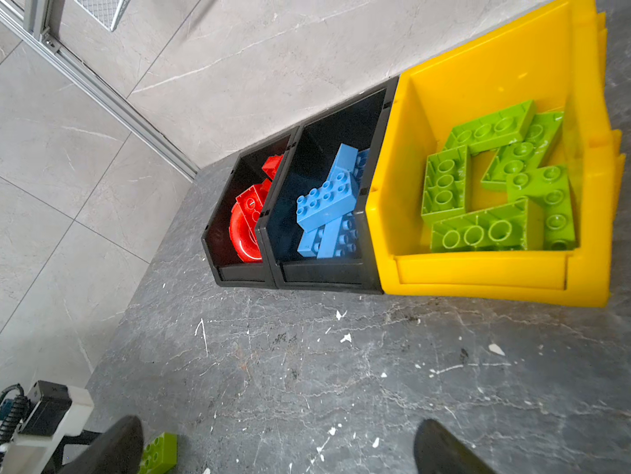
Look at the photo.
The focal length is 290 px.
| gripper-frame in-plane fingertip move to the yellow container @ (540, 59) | 192 mm to the right, 115 mm up. |
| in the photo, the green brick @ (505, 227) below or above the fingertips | Above. |
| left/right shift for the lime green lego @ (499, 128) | 184 mm to the right. |
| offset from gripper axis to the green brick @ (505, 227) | 148 mm to the right, 22 mm up. |
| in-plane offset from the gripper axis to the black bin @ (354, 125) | 84 mm to the right, 70 mm up. |
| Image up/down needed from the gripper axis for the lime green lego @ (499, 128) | Up. |
